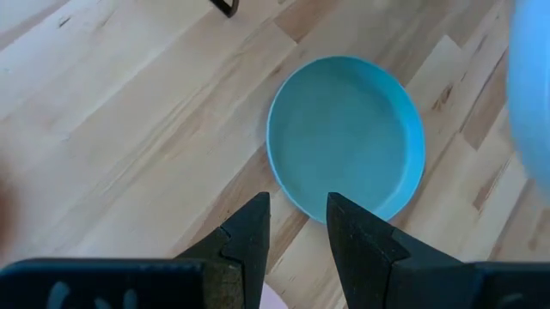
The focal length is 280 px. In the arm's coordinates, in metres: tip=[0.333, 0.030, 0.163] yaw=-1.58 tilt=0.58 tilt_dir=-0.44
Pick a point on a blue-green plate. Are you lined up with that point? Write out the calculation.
Blue-green plate: at (347, 136)
Where the gripper would land: (241, 206)
Gap right in the picture ≈ 0.119 m
Gap up in the picture ≈ 0.077 m
Picture right, in the arm's axes = (cos(yaw), sin(yaw)) = (cos(-1.58), sin(-1.58)) = (-0.009, -1.000)
Picture up, in the arm's axes = (-sin(yaw), cos(yaw)) = (1.000, -0.009)
Move = gap right × picture right + gap up × picture up = 0.119 × (-0.009, -1.000) + 0.077 × (1.000, -0.009) = (0.076, -0.120) m
New position = tip + move = (0.333, 0.030) + (0.076, -0.120) = (0.409, -0.090) m
Length of the move = √(0.076² + (-0.120)²) = 0.142 m
Lined up (within 0.02 m)? 0.142 ≥ 0.02, so no
